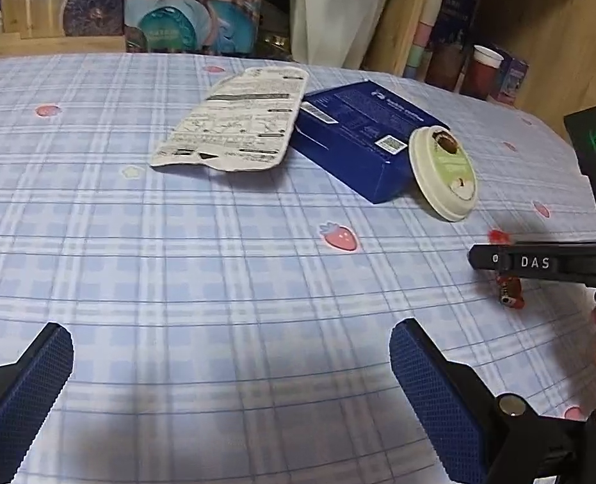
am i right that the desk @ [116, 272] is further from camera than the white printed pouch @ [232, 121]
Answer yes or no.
no

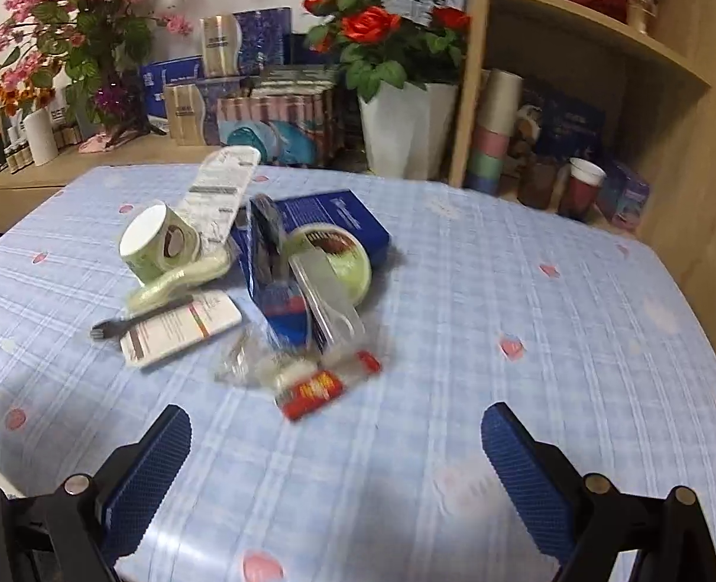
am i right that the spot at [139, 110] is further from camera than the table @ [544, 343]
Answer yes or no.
yes

